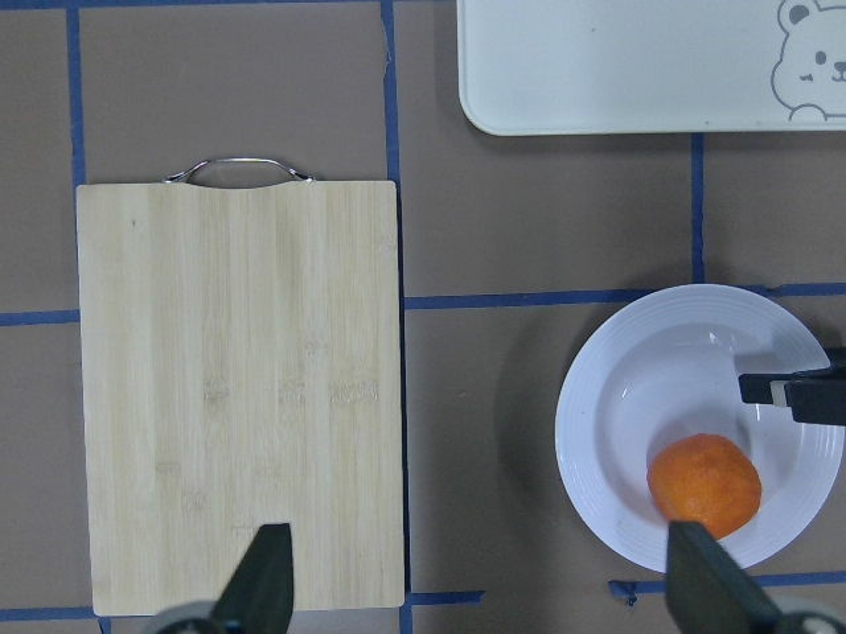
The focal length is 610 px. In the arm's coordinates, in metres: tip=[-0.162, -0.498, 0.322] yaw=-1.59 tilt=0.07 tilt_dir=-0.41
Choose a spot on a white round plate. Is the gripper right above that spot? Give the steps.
White round plate: pixel (651, 382)
Going straight down, the gripper lands at: (431, 376)
Gap right in the picture ≈ 0.174 m
Gap up in the picture ≈ -0.008 m
Picture right, in the arm's axes = (cos(yaw), sin(yaw)) = (cos(-1.59), sin(-1.59)) = (-0.019, -1.000)
Picture up, in the arm's axes = (-sin(yaw), cos(yaw)) = (1.000, -0.019)
Move = gap right × picture right + gap up × picture up = 0.174 × (-0.019, -1.000) + (-0.008) × (1.000, -0.019) = (-0.011, -0.174) m
New position = tip + move = (-0.162, -0.498) + (-0.011, -0.174) = (-0.173, -0.672) m
Length of the move = √((-0.011)² + (-0.174)²) = 0.174 m
Lined up (within 0.02 m)? 0.174 ≥ 0.02, so no
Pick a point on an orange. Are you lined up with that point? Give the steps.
Orange: pixel (703, 481)
Going straight down, the gripper lands at: (431, 376)
Gap right in the picture ≈ 0.188 m
Gap up in the picture ≈ -0.069 m
Picture right, in the arm's axes = (cos(yaw), sin(yaw)) = (cos(-1.59), sin(-1.59)) = (-0.019, -1.000)
Picture up, in the arm's axes = (-sin(yaw), cos(yaw)) = (1.000, -0.019)
Move = gap right × picture right + gap up × picture up = 0.188 × (-0.019, -1.000) + (-0.069) × (1.000, -0.019) = (-0.073, -0.187) m
New position = tip + move = (-0.162, -0.498) + (-0.073, -0.187) = (-0.235, -0.685) m
Length of the move = √((-0.073)² + (-0.187)²) = 0.201 m
Lined up (within 0.02 m)? 0.201 ≥ 0.02, so no
